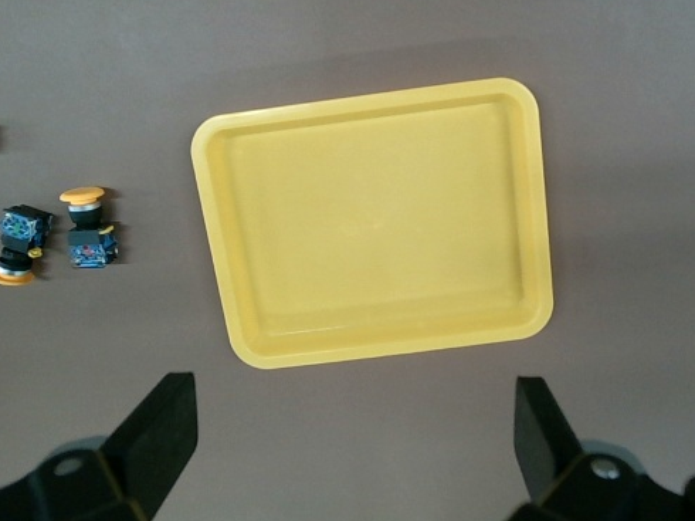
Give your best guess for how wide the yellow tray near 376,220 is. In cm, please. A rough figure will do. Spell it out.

Thirty-three centimetres

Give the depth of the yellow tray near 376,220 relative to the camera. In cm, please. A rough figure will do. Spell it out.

Fifty-six centimetres

